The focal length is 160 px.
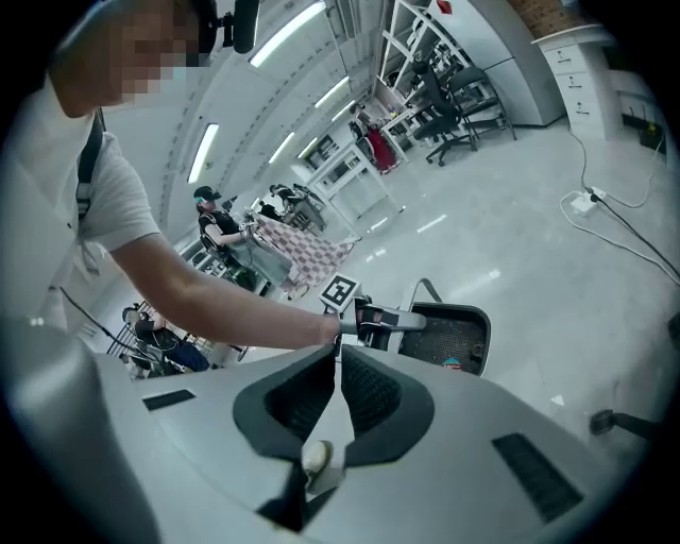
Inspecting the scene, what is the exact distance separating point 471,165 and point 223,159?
4423mm

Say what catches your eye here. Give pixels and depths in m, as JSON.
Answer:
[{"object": "basket", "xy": [456, 338], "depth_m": 0.353}]

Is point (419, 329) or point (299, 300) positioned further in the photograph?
point (299, 300)

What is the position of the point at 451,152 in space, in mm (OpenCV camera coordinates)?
(1362, -1432, 1461)

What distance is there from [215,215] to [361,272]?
157.6 centimetres

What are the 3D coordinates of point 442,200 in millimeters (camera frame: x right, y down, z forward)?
(787, -531, 1047)

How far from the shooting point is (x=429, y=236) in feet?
3.020

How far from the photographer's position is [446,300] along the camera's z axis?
23.52 inches

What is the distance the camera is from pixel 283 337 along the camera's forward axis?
0.783ft

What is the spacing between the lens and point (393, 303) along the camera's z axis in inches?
31.72

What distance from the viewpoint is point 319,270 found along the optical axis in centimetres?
164.2

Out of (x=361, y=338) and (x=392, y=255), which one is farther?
(x=392, y=255)

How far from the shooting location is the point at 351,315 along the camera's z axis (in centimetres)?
23.0

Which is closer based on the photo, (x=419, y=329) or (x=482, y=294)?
(x=419, y=329)

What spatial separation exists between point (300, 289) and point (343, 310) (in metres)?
1.655

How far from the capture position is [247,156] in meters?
3.297

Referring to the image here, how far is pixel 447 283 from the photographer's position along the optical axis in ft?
2.106

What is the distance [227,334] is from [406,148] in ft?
14.967
